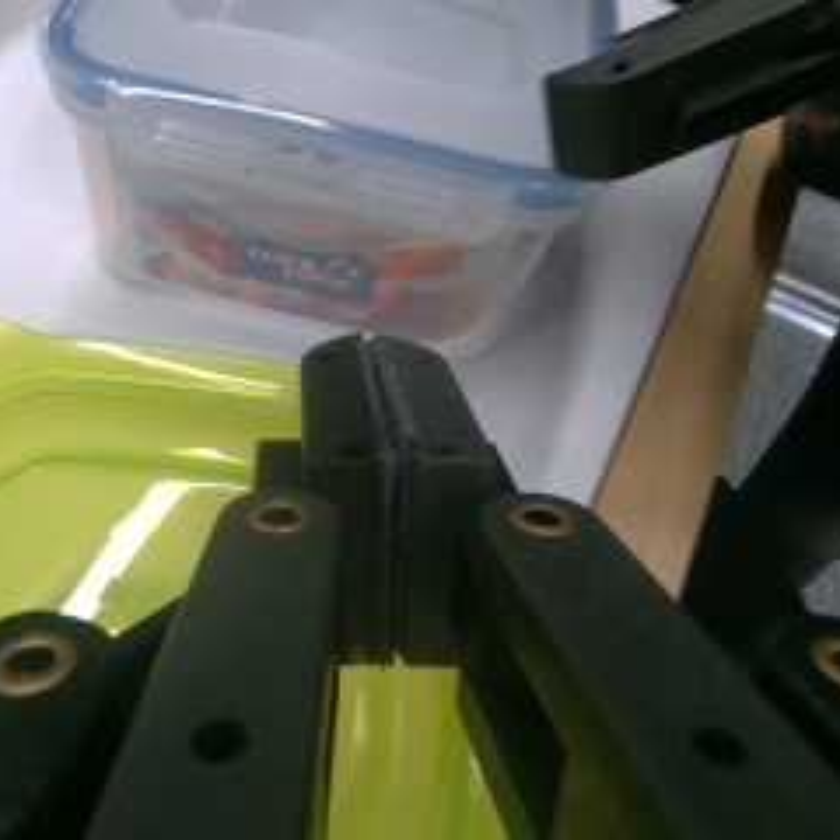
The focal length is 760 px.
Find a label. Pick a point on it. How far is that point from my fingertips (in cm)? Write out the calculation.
Where the fingertips would meet: at (383, 433), depth ≈ 11.2 cm
Label: at (334, 274), depth ≈ 18.4 cm
Forward = object depth - fingertip depth = 18.4 - 11.2 = 7.2 cm
Right of the fingertips ≈ -0.5 cm
Down from the fingertips ≈ -3.7 cm
Total distance = √(forward² + right² + down²) = √(7.2² + (-0.5)² + (-3.7)²) = 8.1 cm
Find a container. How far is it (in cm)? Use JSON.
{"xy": [327, 187], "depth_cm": 15.6}
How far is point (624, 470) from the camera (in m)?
0.204
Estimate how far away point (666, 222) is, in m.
0.255
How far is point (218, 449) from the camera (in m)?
0.182
